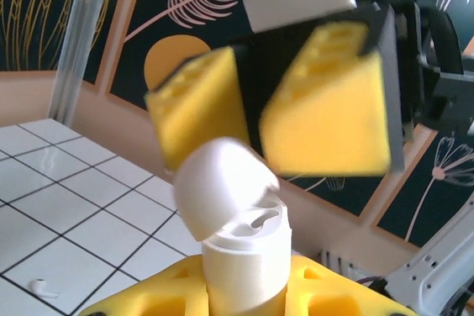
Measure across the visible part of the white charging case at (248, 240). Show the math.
Real span: about 2.0 cm
Opposite edges: (202, 254), (290, 228)
Span in pixels = sqrt((290 - 202)^2 + (254 - 228)^2) = 92 px
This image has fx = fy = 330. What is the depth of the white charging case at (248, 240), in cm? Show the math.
Depth = focal length * real span / span in pixels = 330 * 2.0 / 92 = 7.2 cm
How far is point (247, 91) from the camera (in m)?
0.154
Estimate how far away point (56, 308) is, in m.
0.390
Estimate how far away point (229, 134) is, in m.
0.137
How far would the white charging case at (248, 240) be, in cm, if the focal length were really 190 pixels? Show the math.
Depth = focal length * real span / span in pixels = 190 * 2.0 / 92 = 4.1 cm
